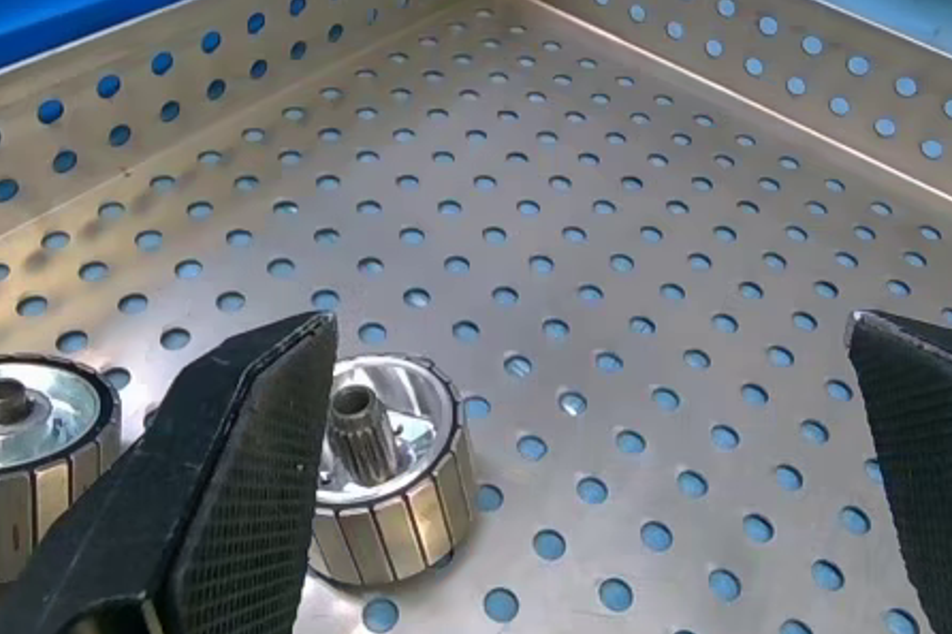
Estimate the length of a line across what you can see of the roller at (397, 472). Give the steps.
Real size ≈ 3.8 cm
Endpoints: (390, 582), (406, 357)
Size in pixels = √((406 − 390)² + (582 − 357)²) = 226 px
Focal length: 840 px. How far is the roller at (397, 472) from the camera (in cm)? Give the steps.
Depth = focal length × real size ÷ size in pixels = 840 × 3.8 ÷ 226 = 14.1 cm
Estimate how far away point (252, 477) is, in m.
0.073
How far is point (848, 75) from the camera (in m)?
0.255
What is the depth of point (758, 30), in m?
0.265
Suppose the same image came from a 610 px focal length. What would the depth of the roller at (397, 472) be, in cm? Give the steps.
Depth = focal length × real size ÷ size in pixels = 610 × 3.8 ÷ 226 = 10.3 cm
